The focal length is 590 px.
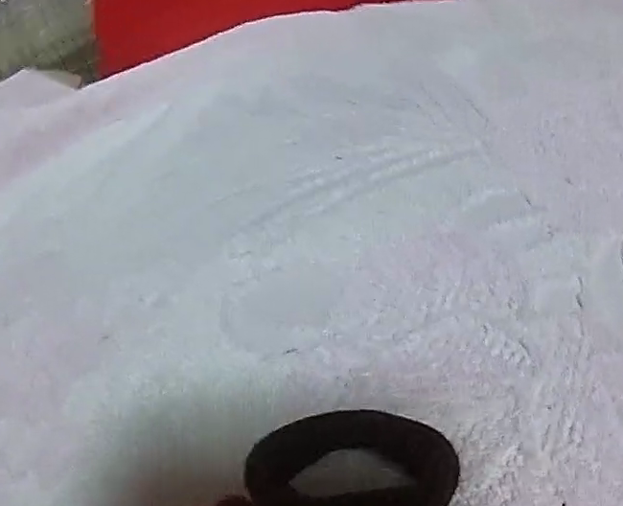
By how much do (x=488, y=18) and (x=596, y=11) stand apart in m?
0.092

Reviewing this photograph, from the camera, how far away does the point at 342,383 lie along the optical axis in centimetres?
16.6

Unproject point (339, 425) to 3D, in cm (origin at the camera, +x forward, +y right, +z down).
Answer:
(14.7, 0.7, 4.4)

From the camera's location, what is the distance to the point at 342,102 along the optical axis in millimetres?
332

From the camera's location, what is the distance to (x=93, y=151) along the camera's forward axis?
40.3 cm

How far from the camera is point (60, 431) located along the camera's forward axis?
0.607ft

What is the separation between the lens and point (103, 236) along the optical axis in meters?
0.284

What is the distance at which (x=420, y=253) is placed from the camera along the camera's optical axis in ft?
0.669

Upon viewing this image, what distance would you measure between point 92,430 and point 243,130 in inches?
8.08

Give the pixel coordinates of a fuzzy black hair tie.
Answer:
(351,475)

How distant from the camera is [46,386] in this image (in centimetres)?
20.6

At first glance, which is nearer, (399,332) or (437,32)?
(399,332)

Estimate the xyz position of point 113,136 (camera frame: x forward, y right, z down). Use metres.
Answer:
(0.415, -0.142, -0.093)

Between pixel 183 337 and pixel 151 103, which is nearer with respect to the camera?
pixel 183 337

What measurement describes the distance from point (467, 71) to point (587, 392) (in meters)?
0.242

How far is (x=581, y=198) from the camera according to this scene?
21.2 centimetres

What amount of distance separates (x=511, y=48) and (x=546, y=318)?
258mm
